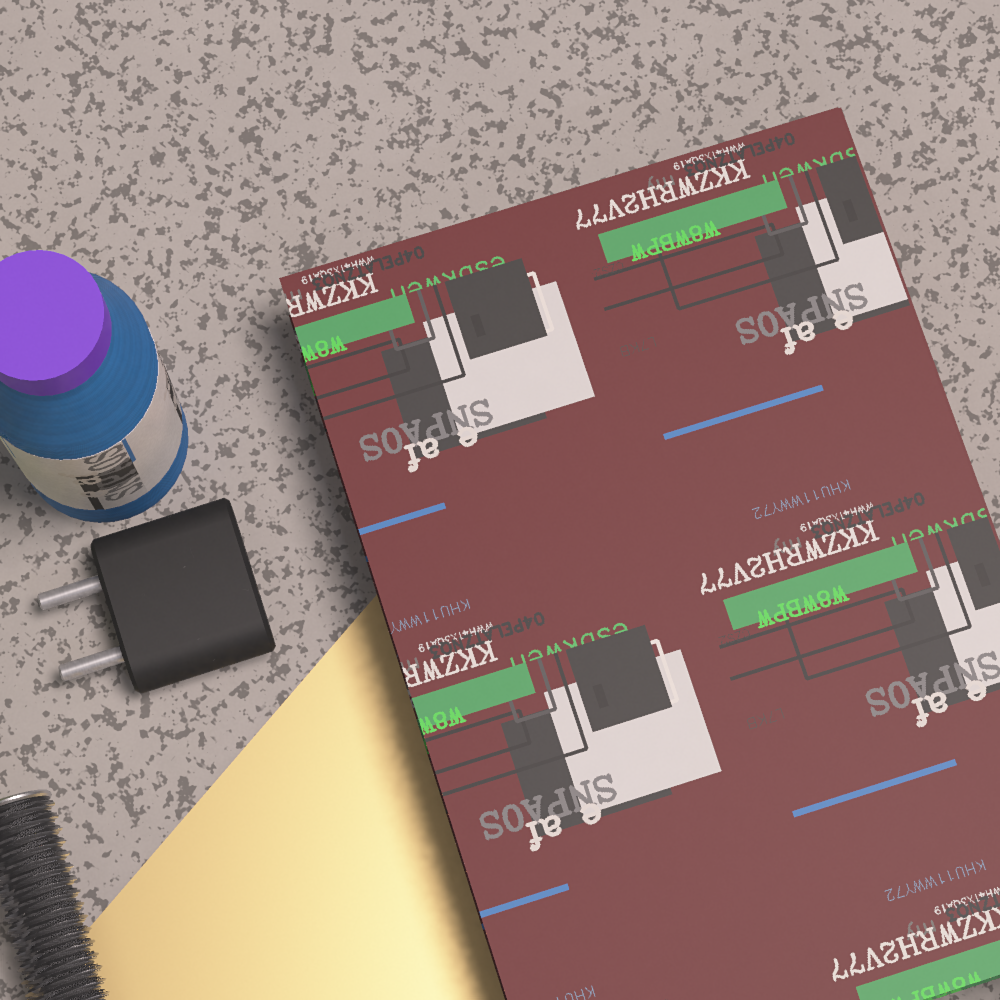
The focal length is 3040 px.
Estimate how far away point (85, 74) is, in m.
0.80
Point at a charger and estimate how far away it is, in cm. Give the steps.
Position in the image: (173, 598)
Edges: (126, 529), (175, 682)
Size in the image = sqrt((175 - 126)^2 + (682 - 529)^2) = 161 px
Physical size: about 4.0 cm
Distance from the camera = focal length * physical size / size in the image = 3040 * 4.0 / 161 = 75.5 cm
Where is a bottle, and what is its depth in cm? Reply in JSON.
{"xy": [84, 391], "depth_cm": 68.5}
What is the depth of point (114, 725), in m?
0.76
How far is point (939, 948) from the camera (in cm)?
71.6
